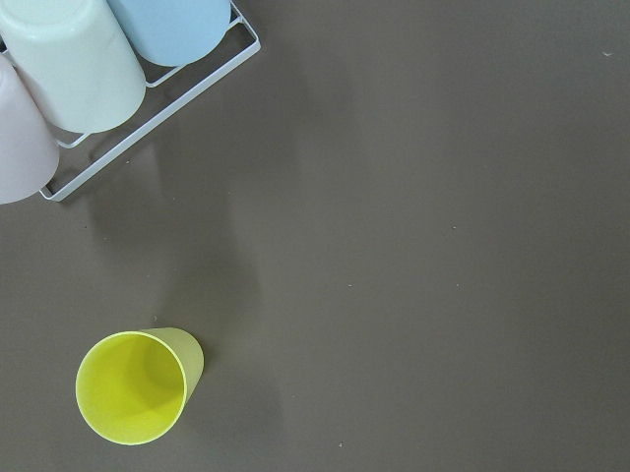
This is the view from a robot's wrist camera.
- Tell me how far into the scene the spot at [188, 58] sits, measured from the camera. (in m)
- ~0.309 m
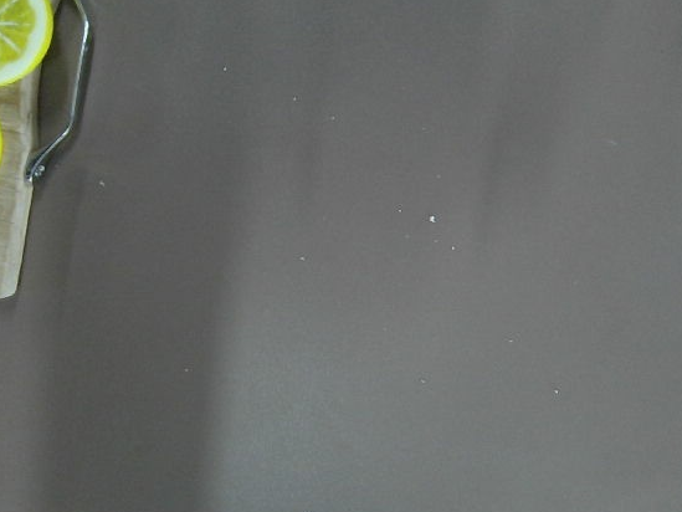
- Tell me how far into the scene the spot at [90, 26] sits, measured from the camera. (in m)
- ~0.297 m
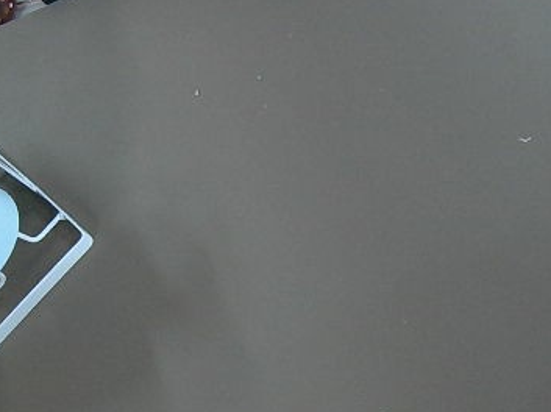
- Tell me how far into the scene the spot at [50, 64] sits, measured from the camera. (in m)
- ~0.566 m
